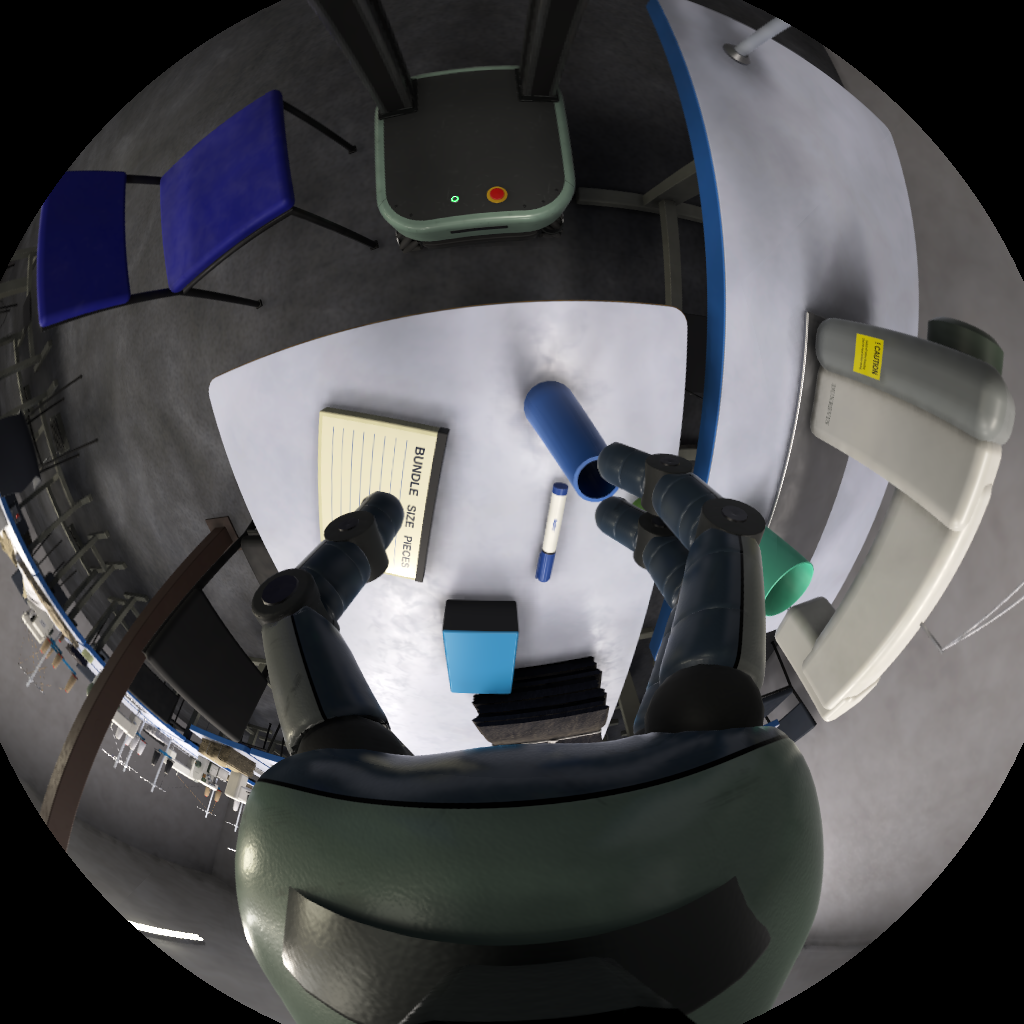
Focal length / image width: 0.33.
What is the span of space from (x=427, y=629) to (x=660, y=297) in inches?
45.44

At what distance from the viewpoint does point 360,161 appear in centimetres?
58.0

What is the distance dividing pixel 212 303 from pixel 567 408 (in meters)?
1.46

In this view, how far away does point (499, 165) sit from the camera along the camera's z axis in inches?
19.37

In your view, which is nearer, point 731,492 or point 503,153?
point 731,492

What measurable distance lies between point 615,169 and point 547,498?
3.766 ft

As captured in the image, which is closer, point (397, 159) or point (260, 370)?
point (260, 370)

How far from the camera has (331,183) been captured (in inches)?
23.95

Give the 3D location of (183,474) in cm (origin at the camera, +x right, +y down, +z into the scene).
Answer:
(-158.8, -18.1, 107.8)

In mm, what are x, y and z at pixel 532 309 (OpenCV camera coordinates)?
(19, -191, 280)

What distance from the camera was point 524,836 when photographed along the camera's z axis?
0.064 feet

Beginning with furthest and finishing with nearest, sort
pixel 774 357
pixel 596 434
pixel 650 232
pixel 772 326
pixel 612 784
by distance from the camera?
pixel 650 232 > pixel 774 357 > pixel 772 326 > pixel 596 434 > pixel 612 784

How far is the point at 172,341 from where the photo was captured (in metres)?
0.77

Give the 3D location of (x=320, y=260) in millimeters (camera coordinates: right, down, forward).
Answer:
(-620, -815, 757)

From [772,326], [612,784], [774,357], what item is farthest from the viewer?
[774,357]

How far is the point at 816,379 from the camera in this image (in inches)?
11.84

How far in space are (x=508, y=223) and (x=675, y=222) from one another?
0.51m

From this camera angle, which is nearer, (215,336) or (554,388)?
(554,388)

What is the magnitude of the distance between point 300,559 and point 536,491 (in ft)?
1.13

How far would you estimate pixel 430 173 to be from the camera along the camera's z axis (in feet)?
1.61

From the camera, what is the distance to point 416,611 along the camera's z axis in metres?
0.47

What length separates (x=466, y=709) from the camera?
2.105 feet

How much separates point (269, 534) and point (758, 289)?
0.70 m
